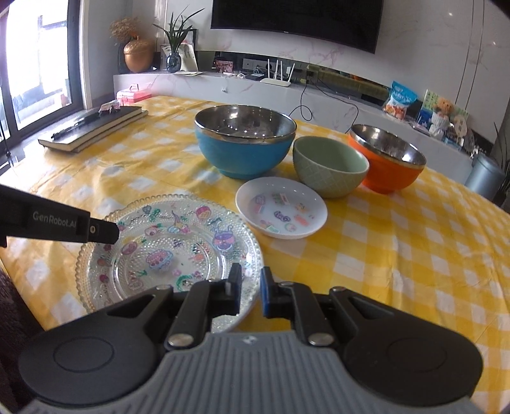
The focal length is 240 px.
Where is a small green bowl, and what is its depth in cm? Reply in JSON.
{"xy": [335, 171], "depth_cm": 23.6}
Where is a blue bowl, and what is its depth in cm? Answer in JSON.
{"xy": [245, 141], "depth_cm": 23.5}
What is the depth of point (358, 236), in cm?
24.2
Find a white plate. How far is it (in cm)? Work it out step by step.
Position in the image: (282, 207)
Edge pixels: (236, 195), (325, 221)
Apparent size = sqrt((325 - 236)**2 + (221 - 195)**2) = 93 px
Physical size ~ 9.6 cm
Depth = focal length * physical size / apparent size = 240 * 9.6 / 93 = 24.8 cm
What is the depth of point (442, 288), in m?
0.19
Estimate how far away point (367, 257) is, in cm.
21.9
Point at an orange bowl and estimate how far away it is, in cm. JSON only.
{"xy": [395, 161], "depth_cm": 25.7}
